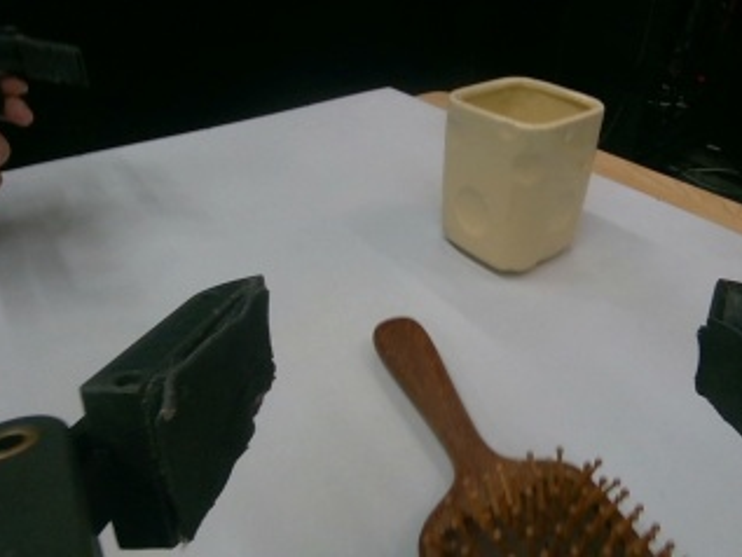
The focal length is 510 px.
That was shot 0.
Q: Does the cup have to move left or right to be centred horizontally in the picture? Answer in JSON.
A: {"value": "left"}
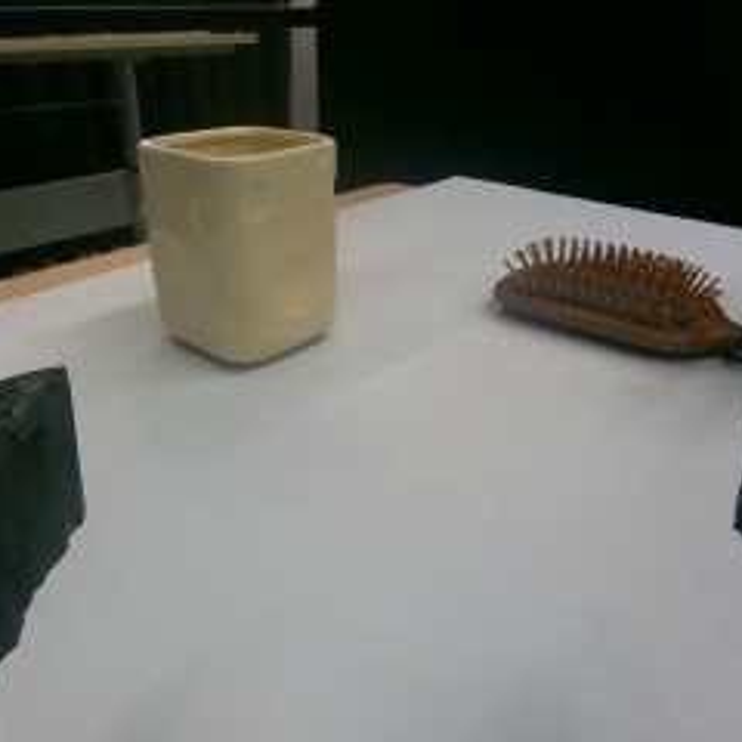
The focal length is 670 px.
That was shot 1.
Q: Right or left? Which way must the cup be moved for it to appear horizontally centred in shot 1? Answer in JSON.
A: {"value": "right"}
